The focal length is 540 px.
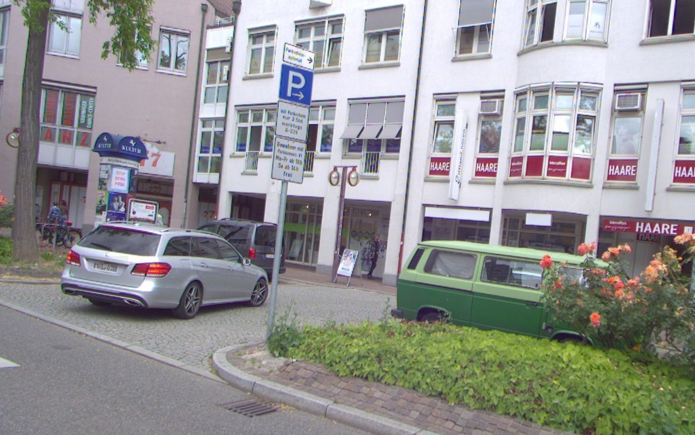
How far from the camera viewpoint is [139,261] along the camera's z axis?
863cm

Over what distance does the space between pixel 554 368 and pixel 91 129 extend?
28596 millimetres

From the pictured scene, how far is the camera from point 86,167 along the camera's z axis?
95.2 feet

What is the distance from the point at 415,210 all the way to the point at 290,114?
13.3 m

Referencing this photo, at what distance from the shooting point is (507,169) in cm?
1769

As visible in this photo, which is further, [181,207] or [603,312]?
[181,207]

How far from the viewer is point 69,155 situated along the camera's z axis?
95.0ft

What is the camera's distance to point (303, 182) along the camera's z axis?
22.0ft

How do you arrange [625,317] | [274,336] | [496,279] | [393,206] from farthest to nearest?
[393,206] → [496,279] → [274,336] → [625,317]

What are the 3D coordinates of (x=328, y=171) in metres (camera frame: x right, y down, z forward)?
(-0.73, -1.80, 22.35)

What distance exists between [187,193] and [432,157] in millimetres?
14734

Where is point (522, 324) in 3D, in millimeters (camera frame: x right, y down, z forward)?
(2885, 1692, 8511)

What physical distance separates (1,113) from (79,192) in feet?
16.4

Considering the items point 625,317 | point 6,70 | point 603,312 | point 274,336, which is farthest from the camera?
point 6,70

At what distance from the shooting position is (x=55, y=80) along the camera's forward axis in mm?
28892

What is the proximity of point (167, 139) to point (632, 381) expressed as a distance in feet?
90.8

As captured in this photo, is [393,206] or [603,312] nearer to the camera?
[603,312]

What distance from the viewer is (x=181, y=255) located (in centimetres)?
942

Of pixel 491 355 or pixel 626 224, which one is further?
pixel 626 224

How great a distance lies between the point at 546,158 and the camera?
651 inches

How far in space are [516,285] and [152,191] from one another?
26.2 metres

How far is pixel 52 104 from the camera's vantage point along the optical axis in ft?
95.3

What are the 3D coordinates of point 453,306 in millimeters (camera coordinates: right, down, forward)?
(1874, 1498, 9231)
